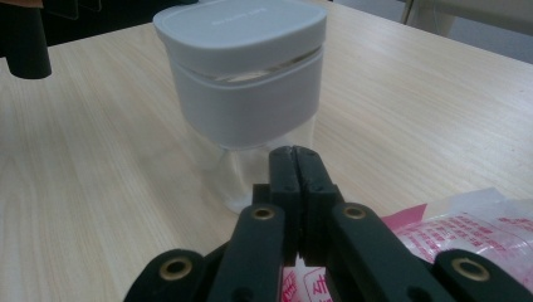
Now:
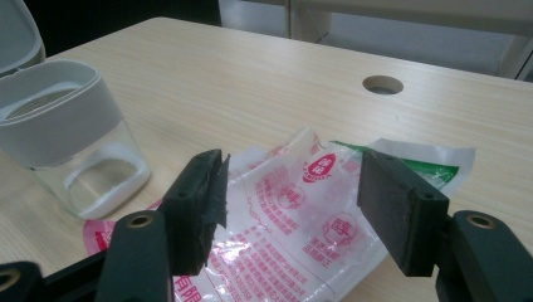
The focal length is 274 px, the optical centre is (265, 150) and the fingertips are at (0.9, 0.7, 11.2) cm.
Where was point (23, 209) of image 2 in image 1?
[165, 174]
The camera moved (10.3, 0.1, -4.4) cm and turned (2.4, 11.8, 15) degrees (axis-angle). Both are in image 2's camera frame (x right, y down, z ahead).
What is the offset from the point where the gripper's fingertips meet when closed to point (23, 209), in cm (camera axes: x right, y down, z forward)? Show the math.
Match in image 1: (165, 174)
Lens distortion: small
Without the rotation = (165, 174) rotated by (-2.4, -11.8, -15) degrees = (107, 224)
Shift in x = 107 - 23 = 84 px
Pixels from centre = 107 - 265 = -158 px
Depth = (focal length * move right - pixels from centre * move ahead) / shift = (274 * 10.3 - (-158) * (-4.4)) / 84 = (2822.2 - 695.2) / 84 = 2127 / 84 = 25.3 cm
Right of the camera: about -22.6 cm
Down from the camera: about 5.5 cm
From the fingertips = (right, down, depth) - fingertips = (-22.6, 5.5, 25.3) - (0.9, 0.7, 11.2) = (-23.5, 4.8, 14.1) cm
If I closed now, would that point be between the fingertips? no
